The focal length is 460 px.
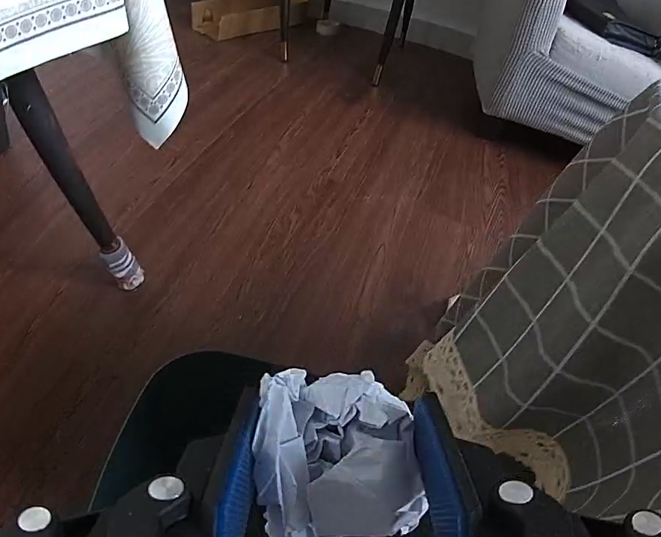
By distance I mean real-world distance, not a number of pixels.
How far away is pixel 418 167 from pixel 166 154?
0.559m

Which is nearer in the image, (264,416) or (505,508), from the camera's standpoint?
(505,508)

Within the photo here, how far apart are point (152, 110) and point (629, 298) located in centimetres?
46.5

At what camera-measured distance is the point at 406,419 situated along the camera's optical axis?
10.6cm

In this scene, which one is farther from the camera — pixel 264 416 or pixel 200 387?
pixel 200 387

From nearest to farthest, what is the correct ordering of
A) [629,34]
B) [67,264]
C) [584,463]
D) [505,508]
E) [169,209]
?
[505,508], [584,463], [67,264], [169,209], [629,34]

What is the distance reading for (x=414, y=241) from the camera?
84.8 cm

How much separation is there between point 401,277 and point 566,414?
563mm

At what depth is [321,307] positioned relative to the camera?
28.45 inches

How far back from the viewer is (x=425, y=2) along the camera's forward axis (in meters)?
1.414

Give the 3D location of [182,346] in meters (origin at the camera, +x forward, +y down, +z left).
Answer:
(0.647, 0.114, 0.218)

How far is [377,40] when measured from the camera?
1.514m

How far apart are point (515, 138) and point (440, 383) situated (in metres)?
1.058

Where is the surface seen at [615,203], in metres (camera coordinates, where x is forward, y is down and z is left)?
(0.196, -0.034, -0.141)

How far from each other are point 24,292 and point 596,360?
81.0 cm

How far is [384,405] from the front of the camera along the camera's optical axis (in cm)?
10.4

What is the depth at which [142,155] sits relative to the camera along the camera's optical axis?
36.78 inches

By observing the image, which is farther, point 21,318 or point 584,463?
point 21,318

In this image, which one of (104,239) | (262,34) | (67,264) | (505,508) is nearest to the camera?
(505,508)

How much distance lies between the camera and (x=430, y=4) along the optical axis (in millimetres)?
1413

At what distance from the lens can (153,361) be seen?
62.4 cm

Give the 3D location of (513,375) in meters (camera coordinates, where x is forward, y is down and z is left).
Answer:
(0.238, 0.059, -0.102)

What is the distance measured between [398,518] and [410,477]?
1.0 cm
